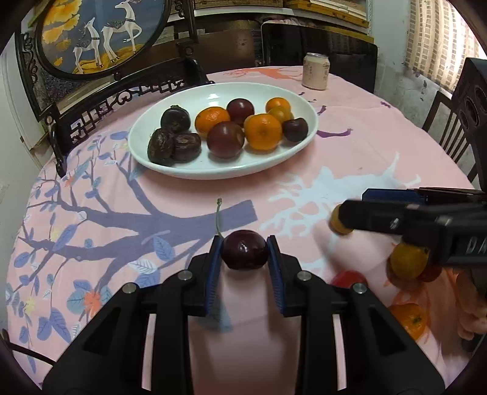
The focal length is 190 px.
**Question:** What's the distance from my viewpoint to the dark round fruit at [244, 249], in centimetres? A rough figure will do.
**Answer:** 10 cm

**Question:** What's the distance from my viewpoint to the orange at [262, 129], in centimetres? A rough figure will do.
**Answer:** 18 cm

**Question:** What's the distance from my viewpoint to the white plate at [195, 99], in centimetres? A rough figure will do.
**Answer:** 30 cm

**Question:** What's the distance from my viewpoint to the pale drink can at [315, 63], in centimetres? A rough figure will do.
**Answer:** 33 cm

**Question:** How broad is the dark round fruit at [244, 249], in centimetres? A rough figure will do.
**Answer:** 3 cm

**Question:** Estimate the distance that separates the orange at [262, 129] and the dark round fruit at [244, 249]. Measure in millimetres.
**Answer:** 128 mm

